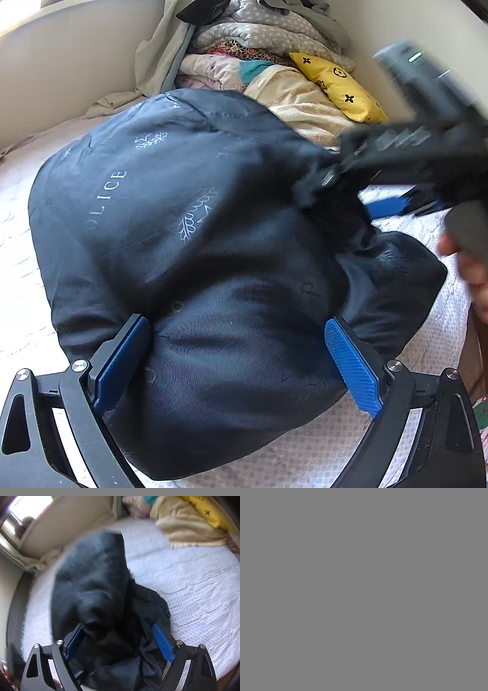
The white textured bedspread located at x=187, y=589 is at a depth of 18.6 centimetres.
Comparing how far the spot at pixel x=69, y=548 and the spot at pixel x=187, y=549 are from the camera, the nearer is the spot at pixel x=187, y=549.
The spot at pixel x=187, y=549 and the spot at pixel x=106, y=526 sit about 55.5 centimetres from each other.
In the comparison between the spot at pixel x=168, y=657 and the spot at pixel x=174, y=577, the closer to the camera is the spot at pixel x=168, y=657.
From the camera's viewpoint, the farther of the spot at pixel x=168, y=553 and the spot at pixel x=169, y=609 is the spot at pixel x=168, y=553.
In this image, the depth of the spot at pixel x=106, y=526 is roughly 51.4 centimetres.
